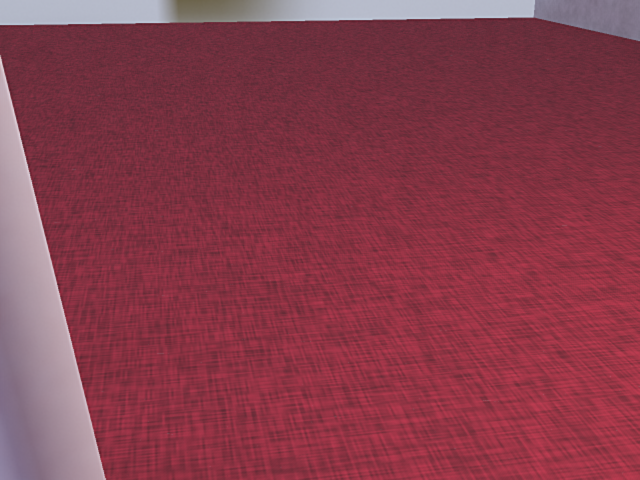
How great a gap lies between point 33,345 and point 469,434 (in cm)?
59.7

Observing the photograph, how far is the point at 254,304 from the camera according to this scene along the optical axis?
1.150 meters

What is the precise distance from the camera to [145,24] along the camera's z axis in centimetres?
462.6

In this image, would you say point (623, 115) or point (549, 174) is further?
point (623, 115)

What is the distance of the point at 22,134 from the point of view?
2107 millimetres

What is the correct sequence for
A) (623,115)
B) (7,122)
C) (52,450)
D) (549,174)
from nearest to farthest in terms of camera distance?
1. (7,122)
2. (52,450)
3. (549,174)
4. (623,115)

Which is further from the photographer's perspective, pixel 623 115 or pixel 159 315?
pixel 623 115

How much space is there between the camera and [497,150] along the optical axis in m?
1.971

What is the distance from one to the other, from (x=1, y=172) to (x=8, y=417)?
0.102m

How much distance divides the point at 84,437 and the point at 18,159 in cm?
12.9

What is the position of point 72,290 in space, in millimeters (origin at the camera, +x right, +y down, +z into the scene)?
(-356, 73, 1192)

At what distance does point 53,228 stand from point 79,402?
1.128 meters

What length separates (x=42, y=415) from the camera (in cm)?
35.3

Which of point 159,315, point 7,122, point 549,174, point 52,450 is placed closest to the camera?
point 7,122

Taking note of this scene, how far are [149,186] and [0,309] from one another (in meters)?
1.370

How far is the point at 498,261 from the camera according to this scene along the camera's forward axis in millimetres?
1304

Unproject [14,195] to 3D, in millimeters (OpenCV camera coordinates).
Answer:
(-124, -18, 336)

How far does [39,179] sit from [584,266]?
3.607 feet

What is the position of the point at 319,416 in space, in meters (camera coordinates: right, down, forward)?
(-0.001, 0.188, 0.884)

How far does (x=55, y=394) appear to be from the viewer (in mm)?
357

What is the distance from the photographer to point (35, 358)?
1.142 feet

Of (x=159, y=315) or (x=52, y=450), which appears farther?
(x=159, y=315)

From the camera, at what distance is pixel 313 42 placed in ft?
12.786
